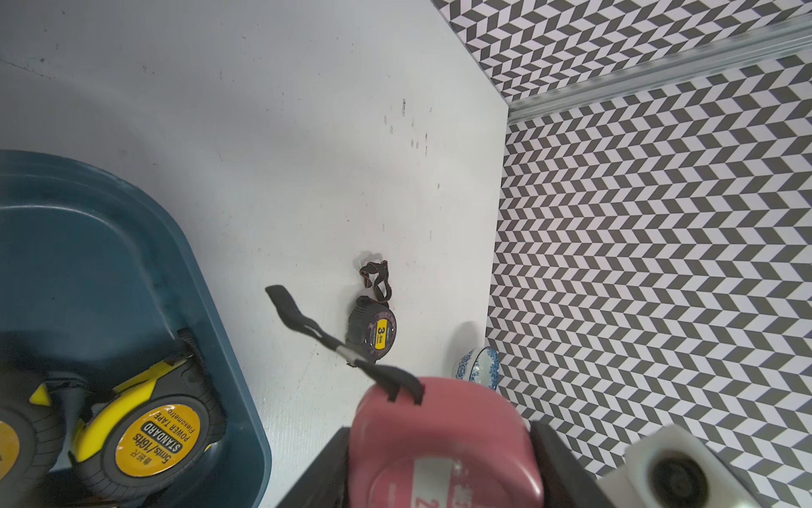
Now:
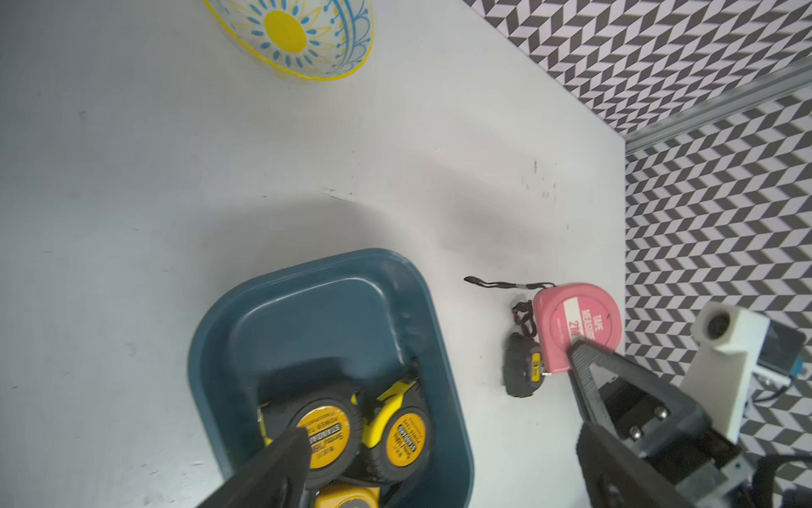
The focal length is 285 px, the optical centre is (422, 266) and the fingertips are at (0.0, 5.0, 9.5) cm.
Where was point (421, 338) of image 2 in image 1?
[192, 306]
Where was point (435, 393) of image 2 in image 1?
[218, 374]
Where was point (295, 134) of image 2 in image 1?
out of view
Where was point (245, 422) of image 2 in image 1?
out of view
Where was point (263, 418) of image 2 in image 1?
out of view
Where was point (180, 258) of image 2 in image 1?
out of view
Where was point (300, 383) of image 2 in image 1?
out of view
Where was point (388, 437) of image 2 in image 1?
[118, 443]
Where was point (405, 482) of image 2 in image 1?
[170, 489]
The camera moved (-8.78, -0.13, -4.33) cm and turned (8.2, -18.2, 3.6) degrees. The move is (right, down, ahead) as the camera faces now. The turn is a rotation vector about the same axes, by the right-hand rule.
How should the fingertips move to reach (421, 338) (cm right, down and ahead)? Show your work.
Same point in image 1: (192, 306)
Lens distortion: small
Without the rotation = (192, 306) rotated by (-8.2, 18.2, -3.6) degrees = (313, 348)
Disparity in x = 313 - 421 = -108 px
Pixels from centre = 313 - 422 = -109 px
Depth = (focal length * move right - pixels from centre * move ahead) / disparity = (285 * (-8.78) - (-109) * (-4.33)) / (-108) = (-2502.3 - 471.97) / (-108) = -2974.27 / (-108) = 27.5 cm
Right of the camera ~ -0.2 cm
Down from the camera ~ 6.5 cm
From the fingertips = (right, down, depth) - fingertips = (-0.2, 6.5, 27.5) - (0.0, 5.0, 9.5) = (-0.2, 1.5, 18.0) cm
Between the fingers? no
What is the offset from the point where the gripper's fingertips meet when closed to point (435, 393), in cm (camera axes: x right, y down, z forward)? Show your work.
Same point in image 1: (218, 374)
Lens distortion: small
Without the rotation = (218, 374) rotated by (-8.2, 18.2, -3.6) degrees = (332, 412)
Disparity in x = 332 - 435 = -103 px
Pixels from centre = 332 - 422 = -90 px
Depth = (focal length * move right - pixels from centre * move ahead) / disparity = (285 * (-8.78) - (-90) * (-4.33)) / (-103) = (-2502.3 - 389.7) / (-103) = -2892 / (-103) = 28.1 cm
Right of the camera ~ 1.2 cm
Down from the camera ~ 11.7 cm
From the fingertips = (right, down, depth) - fingertips = (1.2, 11.7, 28.1) - (0.0, 5.0, 9.5) = (1.2, 6.7, 18.6) cm
Between the fingers? no
